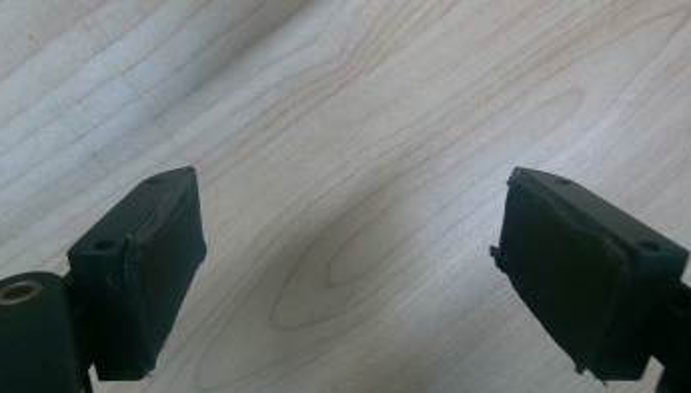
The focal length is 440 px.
Q1. What distance is there between point <455, 245> and point <59, 237> in centimetres? Answer in JSON.
A1. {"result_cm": 12.2}

Q2. Which is more close to camera, point <21, 237> or point <673, 97>? Answer in JSON.
A2. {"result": "point <21, 237>"}

Q3. What's the camera's distance to point <455, 245> in centimetres? Answer in JSON.
A3. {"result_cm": 14.0}

Q4. Say the depth of point <251, 317>. Answer in centimetres. Answer in JSON.
A4. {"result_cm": 13.1}

